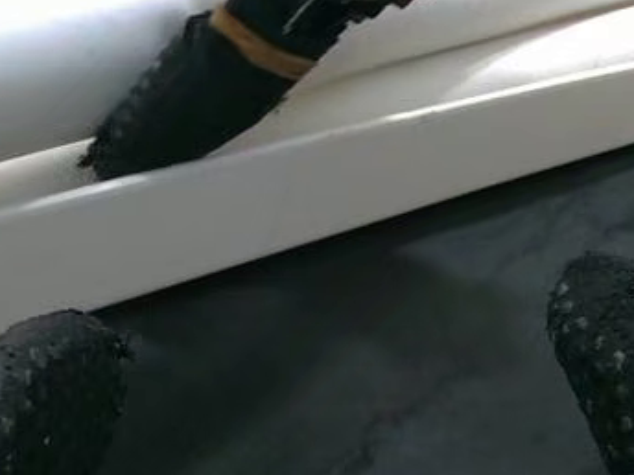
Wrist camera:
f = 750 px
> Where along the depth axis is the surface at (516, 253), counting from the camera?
The depth is 0.240 m.
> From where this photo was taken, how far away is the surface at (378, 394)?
The surface at (378, 394) sits about 0.186 m away.
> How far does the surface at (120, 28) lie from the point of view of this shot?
Estimated at 0.174 m.
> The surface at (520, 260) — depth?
I'd estimate 0.237 m.
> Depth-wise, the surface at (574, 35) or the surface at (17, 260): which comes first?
The surface at (17, 260) is closer.
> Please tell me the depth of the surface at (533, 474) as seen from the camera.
The depth is 0.172 m.
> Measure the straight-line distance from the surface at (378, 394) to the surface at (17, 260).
Roughly 0.091 m.
